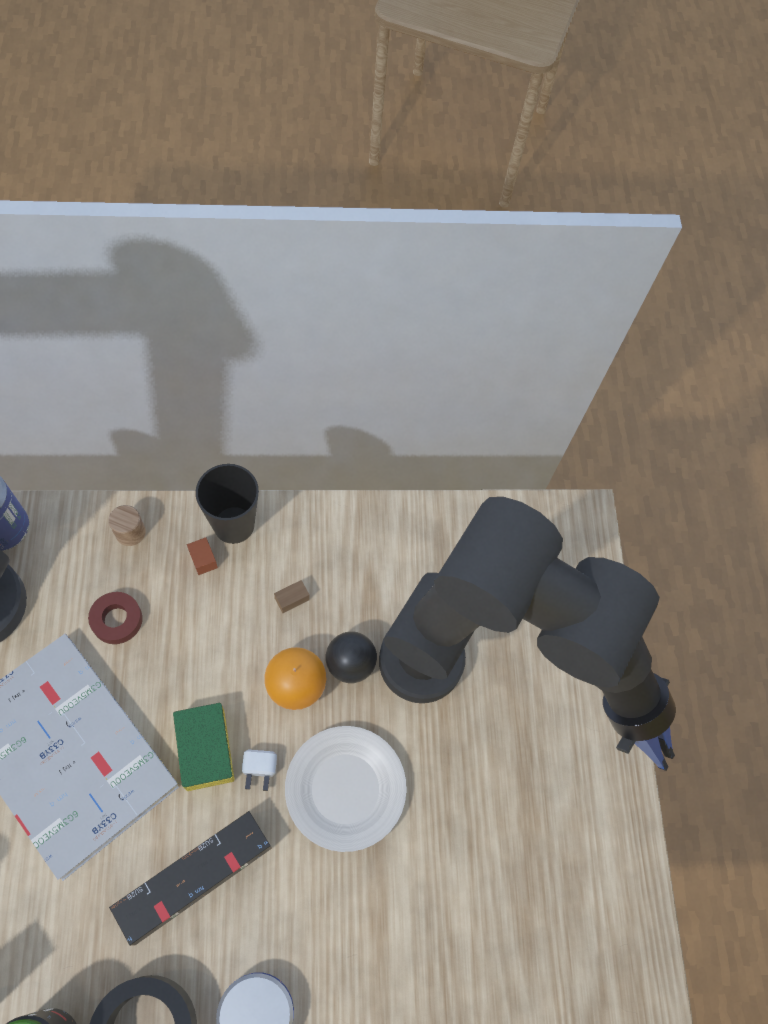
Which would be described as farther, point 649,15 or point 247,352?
point 649,15

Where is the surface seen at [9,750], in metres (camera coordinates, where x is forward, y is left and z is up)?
(1.123, 0.458, -0.291)

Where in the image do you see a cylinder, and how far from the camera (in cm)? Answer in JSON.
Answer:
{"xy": [127, 525], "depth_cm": 123.0}

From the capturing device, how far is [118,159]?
249.4 centimetres

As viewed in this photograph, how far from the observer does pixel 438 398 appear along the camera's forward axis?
1.47 metres

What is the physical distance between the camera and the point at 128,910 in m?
1.05

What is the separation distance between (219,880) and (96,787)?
18.9cm

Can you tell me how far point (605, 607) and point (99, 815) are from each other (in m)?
0.66

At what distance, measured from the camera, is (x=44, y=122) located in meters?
2.53

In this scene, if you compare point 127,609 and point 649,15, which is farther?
point 649,15

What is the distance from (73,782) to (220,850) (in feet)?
0.66

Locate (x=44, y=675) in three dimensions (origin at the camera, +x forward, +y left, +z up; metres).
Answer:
(1.164, 0.430, -0.207)

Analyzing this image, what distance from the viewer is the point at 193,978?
41.61 inches

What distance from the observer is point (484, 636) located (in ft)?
4.10

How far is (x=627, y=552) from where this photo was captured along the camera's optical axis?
6.930 ft

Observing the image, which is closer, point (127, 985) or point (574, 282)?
point (127, 985)

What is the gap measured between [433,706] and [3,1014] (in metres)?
0.61

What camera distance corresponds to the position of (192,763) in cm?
111.6
